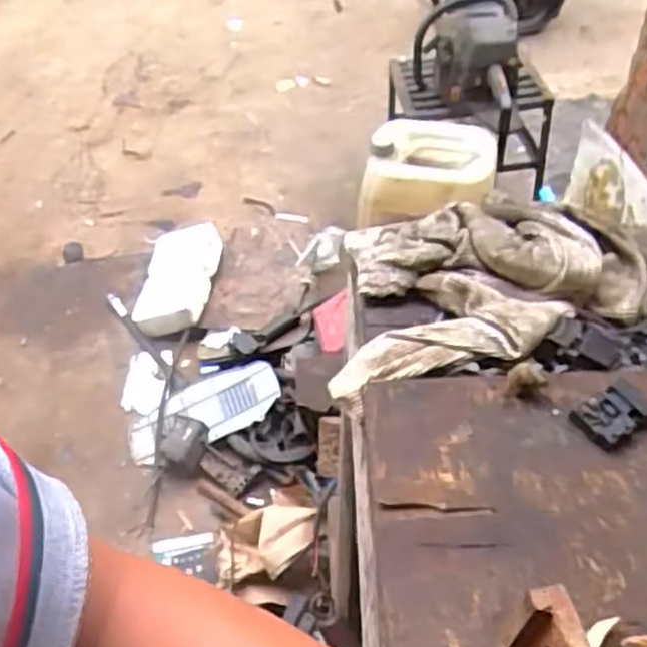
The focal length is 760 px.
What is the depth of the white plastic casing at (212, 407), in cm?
166.1
